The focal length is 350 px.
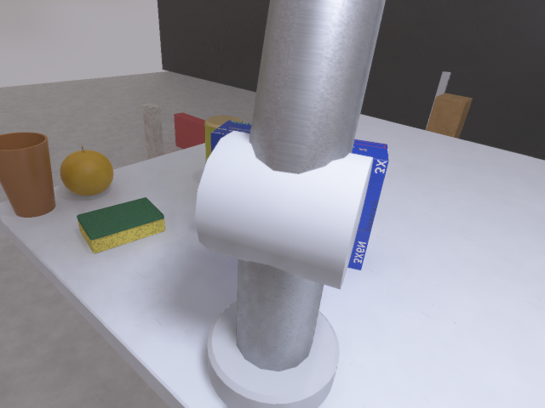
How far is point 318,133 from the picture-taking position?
209 mm

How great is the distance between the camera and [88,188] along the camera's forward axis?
0.555 m

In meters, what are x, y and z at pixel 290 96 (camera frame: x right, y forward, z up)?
(0.011, 0.205, 0.062)

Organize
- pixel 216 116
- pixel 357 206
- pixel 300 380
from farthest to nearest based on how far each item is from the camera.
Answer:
1. pixel 216 116
2. pixel 300 380
3. pixel 357 206

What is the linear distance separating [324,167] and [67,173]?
1.564 feet

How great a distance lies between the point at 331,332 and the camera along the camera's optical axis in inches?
13.05

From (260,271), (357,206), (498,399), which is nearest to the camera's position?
(357,206)

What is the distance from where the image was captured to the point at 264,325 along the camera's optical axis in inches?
10.54

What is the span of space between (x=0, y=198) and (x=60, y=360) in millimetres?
1286

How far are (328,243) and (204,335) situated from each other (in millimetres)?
217

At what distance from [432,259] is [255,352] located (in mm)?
324

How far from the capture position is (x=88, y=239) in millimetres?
453

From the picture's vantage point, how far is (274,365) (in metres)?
0.289

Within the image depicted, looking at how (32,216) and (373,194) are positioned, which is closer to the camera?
(373,194)

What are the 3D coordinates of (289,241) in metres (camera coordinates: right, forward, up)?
(0.010, 0.212, -0.023)

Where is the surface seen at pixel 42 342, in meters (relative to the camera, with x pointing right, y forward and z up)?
(-0.778, 1.197, -0.468)

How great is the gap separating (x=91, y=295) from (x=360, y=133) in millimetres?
804

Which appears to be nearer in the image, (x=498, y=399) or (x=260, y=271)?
(x=260, y=271)

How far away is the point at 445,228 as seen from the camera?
1.903ft

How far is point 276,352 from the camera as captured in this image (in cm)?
28.1

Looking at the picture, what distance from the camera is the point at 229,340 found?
316 millimetres

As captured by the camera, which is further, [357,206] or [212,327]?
[212,327]

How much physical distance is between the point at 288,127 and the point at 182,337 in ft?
0.830
